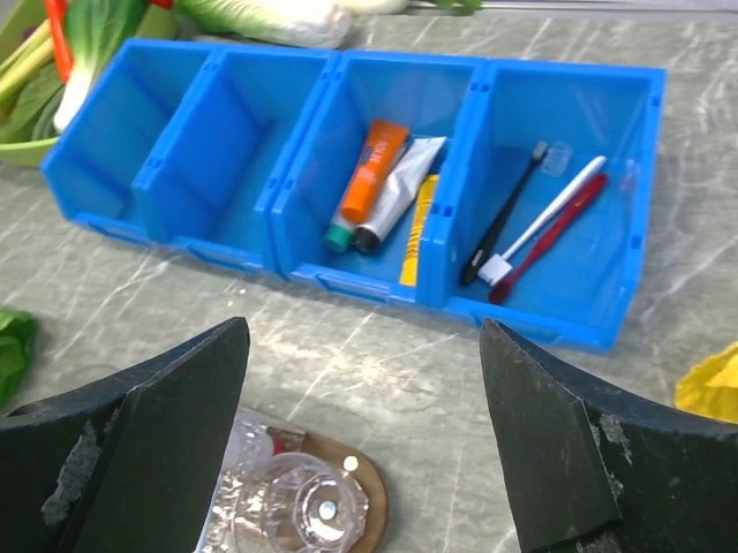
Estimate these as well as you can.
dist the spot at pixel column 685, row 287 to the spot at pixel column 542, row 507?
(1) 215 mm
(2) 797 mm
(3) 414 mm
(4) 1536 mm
(3) 414 mm
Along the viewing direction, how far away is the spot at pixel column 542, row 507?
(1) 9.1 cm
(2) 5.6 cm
(1) 9.1 cm
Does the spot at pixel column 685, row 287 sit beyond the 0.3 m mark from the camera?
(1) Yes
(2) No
(1) Yes
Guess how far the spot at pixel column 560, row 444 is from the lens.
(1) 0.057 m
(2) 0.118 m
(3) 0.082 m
(3) 0.082 m
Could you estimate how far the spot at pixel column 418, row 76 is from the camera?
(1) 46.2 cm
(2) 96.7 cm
(1) 46.2 cm
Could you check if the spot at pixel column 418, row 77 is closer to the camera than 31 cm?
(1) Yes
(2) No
(2) No
